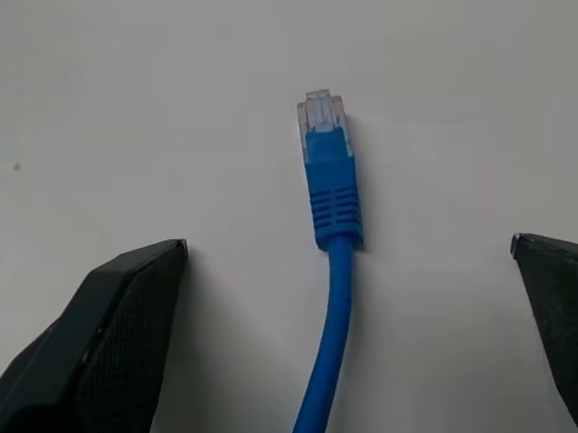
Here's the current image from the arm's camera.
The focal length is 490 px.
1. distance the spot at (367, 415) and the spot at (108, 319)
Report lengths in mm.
Approximately 50 millimetres
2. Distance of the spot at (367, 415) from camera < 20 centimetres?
Yes
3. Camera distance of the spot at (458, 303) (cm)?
Approximately 9.7 centimetres
